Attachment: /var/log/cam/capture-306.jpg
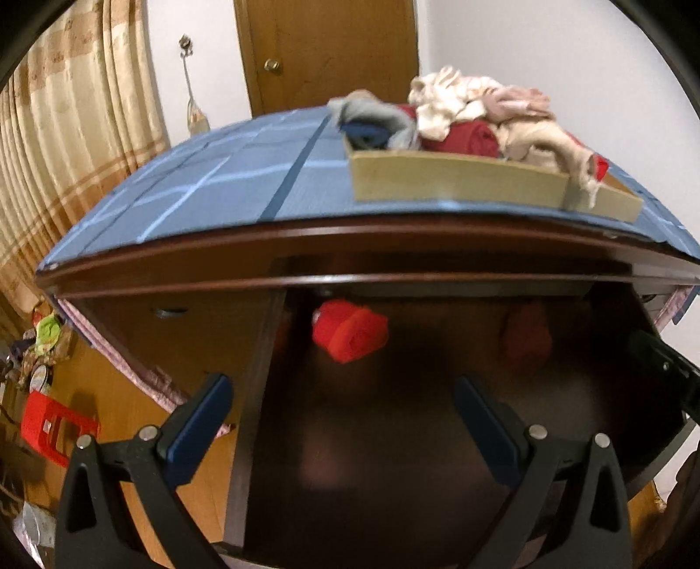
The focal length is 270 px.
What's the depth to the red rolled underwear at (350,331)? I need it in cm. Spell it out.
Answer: twenty-four centimetres
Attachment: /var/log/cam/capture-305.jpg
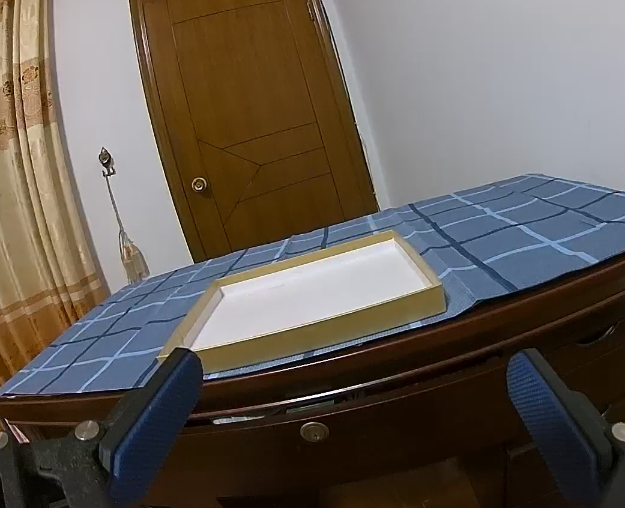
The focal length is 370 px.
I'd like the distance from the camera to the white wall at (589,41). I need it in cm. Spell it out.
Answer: fifty centimetres
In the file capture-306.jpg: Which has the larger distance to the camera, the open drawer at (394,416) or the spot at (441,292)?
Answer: the spot at (441,292)
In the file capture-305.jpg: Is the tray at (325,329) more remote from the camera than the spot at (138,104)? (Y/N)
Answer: N
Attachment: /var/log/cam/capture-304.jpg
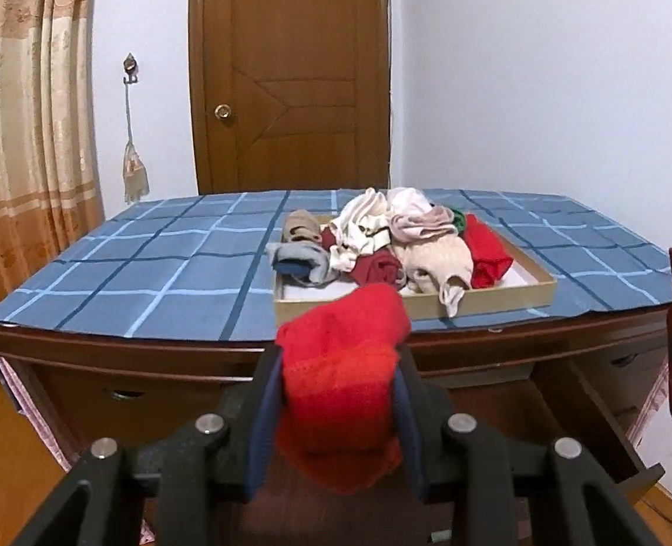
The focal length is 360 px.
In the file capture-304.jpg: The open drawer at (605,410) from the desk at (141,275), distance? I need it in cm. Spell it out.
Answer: sixty centimetres
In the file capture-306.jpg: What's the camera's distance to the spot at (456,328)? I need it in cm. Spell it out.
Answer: twenty-six centimetres
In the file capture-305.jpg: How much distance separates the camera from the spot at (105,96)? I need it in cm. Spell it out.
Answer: one hundred thirty-nine centimetres
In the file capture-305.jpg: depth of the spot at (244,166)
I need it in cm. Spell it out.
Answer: one hundred sixty-five centimetres
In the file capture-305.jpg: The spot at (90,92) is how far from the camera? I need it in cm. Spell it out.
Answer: one hundred thirty-six centimetres
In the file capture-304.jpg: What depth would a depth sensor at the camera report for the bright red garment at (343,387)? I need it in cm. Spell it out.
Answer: ten centimetres
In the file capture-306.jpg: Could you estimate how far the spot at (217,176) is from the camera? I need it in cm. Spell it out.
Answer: twenty-two centimetres
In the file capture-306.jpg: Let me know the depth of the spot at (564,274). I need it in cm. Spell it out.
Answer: sixteen centimetres
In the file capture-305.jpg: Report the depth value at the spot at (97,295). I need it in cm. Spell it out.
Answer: one hundred forty-four centimetres
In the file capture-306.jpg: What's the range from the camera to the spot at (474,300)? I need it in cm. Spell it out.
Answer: twenty-eight centimetres
